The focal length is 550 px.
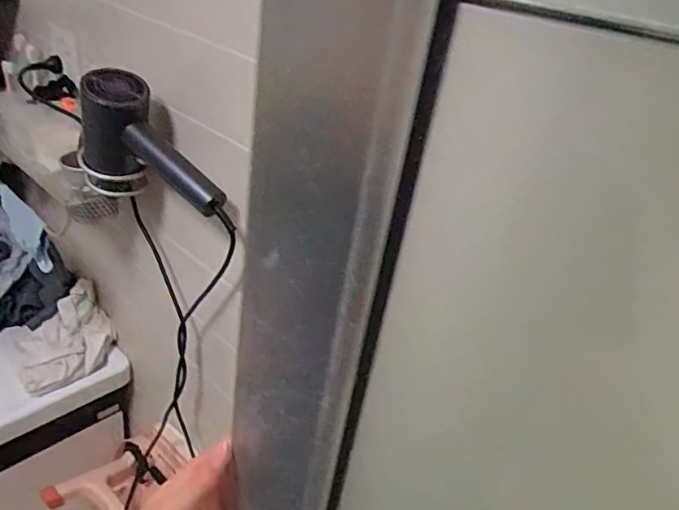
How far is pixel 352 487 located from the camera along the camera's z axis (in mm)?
551

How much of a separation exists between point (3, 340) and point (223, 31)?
82.7 centimetres

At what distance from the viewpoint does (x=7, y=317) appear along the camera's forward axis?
44.07 inches

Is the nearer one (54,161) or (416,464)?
(416,464)

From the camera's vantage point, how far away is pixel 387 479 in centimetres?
55.5

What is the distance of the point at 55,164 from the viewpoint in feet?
2.700

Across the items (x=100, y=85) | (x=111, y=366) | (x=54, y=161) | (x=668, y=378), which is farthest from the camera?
(x=111, y=366)

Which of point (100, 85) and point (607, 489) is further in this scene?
point (100, 85)

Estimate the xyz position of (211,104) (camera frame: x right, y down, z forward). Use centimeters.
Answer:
(-22.0, -25.8, 93.7)

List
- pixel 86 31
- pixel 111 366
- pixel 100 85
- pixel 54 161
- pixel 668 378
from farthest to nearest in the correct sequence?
pixel 111 366, pixel 86 31, pixel 54 161, pixel 100 85, pixel 668 378

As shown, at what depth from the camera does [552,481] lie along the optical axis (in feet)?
1.760

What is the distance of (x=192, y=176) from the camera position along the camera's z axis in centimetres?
66.2

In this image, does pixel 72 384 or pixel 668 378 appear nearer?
pixel 668 378

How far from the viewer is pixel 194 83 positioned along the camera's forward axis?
0.864m

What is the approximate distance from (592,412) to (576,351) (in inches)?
2.52

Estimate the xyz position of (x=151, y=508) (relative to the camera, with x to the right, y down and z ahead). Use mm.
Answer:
(-130, 176, 378)

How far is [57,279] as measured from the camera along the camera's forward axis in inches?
44.20

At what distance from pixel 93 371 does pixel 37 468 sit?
0.843 feet

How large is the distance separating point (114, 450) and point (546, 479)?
0.894 m

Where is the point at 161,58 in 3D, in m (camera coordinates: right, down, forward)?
(-0.271, -0.299, 0.831)

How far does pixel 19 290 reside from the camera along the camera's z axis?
112.8 cm

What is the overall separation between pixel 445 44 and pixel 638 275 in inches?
14.43

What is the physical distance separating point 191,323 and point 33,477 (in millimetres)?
547
